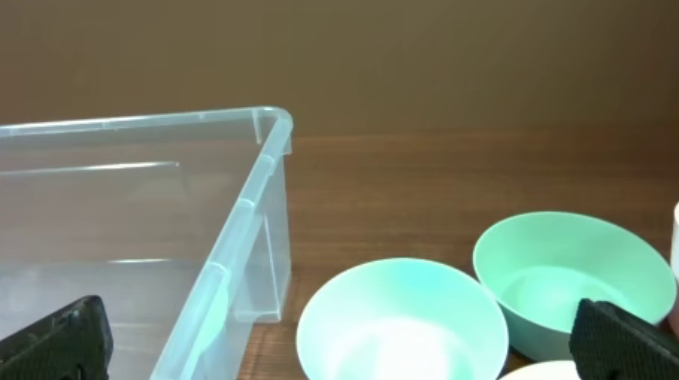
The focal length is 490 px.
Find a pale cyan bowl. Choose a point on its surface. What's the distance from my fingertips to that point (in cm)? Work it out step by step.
Where the fingertips would meet: pixel (352, 321), depth ≈ 9.5 cm
Pale cyan bowl: pixel (403, 330), depth ≈ 32.6 cm
Ahead = object depth - fingertip depth = 32.6 - 9.5 = 23.1 cm
Right of the fingertips ≈ 3.4 cm
Down from the fingertips ≈ 9.1 cm
Total distance = sqrt(ahead^2 + right^2 + down^2) = sqrt(23.1^2 + 3.4^2 + 9.1^2) = 25.1 cm
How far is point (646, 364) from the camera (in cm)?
7.4
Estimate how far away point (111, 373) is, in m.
0.32
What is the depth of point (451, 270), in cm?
31.2
